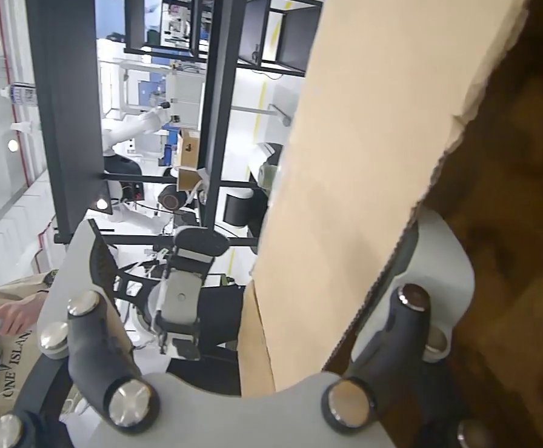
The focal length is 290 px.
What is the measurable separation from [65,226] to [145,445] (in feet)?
2.29

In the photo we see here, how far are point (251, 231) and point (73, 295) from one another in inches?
51.62

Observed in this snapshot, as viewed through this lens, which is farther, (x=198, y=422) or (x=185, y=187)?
(x=185, y=187)

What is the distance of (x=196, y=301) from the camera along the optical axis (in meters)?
0.33

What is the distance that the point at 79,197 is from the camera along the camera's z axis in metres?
0.66

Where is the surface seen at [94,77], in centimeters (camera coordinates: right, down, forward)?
(-44.8, -35.9, 66.2)

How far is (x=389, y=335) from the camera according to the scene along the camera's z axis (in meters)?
0.07

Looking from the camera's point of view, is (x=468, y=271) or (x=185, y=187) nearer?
(x=468, y=271)

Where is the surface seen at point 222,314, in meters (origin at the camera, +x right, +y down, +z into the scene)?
(-0.140, 0.255, 0.841)

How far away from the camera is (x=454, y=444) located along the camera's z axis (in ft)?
0.23

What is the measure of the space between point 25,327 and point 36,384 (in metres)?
0.87

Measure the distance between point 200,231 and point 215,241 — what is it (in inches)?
0.78

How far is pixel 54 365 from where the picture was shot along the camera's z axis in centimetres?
7.5

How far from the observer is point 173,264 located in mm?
322

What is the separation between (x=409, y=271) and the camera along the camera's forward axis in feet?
0.26

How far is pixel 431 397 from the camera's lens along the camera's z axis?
0.08m

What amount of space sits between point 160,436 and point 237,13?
22.96 inches

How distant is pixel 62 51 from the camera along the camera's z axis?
0.48m

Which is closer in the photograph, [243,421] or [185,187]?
[243,421]

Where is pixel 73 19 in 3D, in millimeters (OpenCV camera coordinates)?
(-404, -410, 509)

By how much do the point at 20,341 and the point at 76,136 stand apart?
1.777ft
